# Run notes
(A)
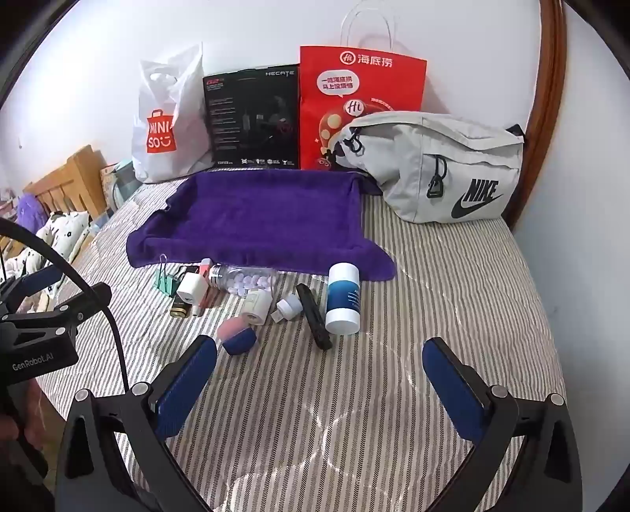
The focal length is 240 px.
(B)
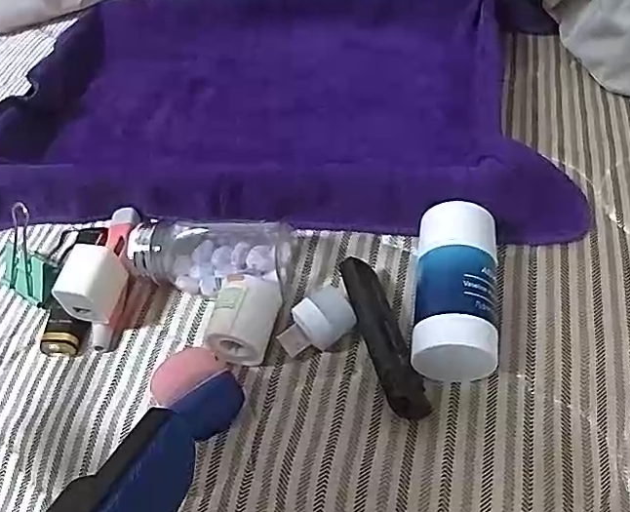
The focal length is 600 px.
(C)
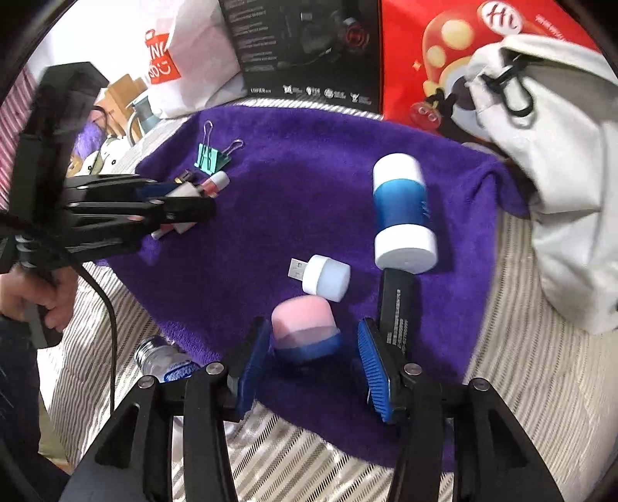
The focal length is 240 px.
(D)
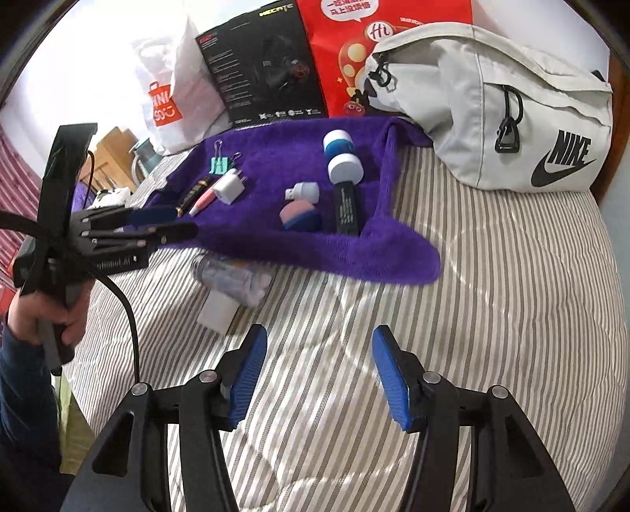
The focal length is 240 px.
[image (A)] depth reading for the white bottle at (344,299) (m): 0.25
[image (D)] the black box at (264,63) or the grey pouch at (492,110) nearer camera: grey pouch
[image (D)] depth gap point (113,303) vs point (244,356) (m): 0.17
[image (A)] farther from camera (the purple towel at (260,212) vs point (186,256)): purple towel at (260,212)
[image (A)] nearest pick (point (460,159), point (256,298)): point (256,298)
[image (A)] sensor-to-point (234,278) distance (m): 0.27
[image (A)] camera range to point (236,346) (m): 0.22
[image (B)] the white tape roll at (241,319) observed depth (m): 0.26
